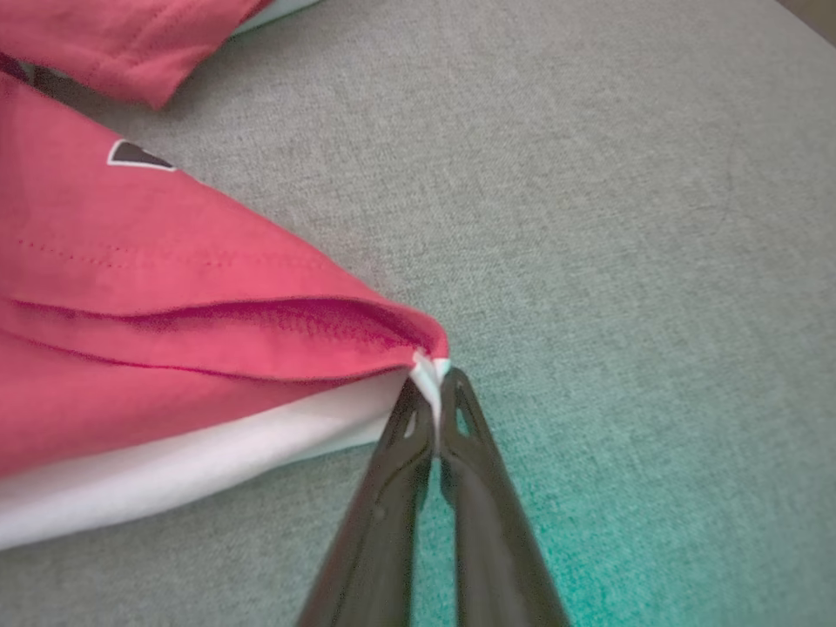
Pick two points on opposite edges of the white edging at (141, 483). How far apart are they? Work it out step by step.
Real span ≈ 1.5 cm
Opposite edges: (132, 447), (150, 514)
Span in the image = √((150 − 132)² + (514 − 447)²) = 69 px
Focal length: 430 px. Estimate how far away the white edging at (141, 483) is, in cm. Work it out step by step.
Depth = focal length × real span / span in the image = 430 × 1.5 / 69 = 9.3 cm
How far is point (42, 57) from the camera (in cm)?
11.2
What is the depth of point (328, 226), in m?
0.12
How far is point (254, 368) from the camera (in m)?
0.10
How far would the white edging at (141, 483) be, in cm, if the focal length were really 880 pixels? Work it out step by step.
Depth = focal length × real span / span in the image = 880 × 1.5 / 69 = 19.1 cm
